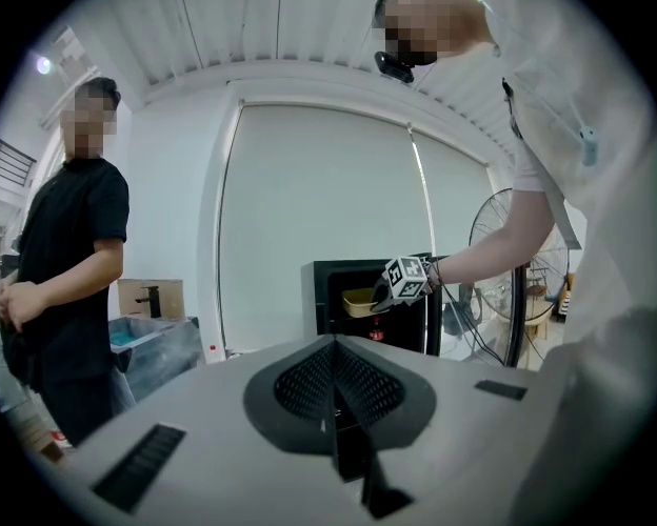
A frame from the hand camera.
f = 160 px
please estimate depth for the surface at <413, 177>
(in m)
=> roughly 1.273 m
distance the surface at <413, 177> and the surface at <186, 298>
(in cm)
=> roughly 194.5 cm
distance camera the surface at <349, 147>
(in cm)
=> roughly 115.5 cm
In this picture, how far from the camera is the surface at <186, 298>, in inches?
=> roughly 27.3 in
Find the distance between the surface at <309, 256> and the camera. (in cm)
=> roughly 106.6 cm
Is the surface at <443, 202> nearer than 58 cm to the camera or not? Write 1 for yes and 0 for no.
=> 0
